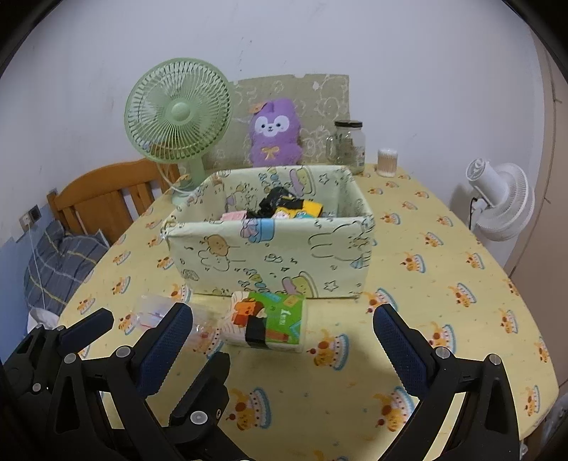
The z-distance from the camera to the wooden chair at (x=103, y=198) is 26.8 inches.
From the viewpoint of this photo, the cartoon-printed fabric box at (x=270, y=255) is 7.5 inches away.
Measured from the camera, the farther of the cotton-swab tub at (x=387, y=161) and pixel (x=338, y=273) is the cotton-swab tub at (x=387, y=161).
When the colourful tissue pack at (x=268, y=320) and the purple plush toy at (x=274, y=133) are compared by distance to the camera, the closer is the colourful tissue pack.
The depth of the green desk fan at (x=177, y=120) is 12.2 inches.
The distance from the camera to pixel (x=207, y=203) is 10.8 inches.
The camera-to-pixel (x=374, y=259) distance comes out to 10.4 inches.
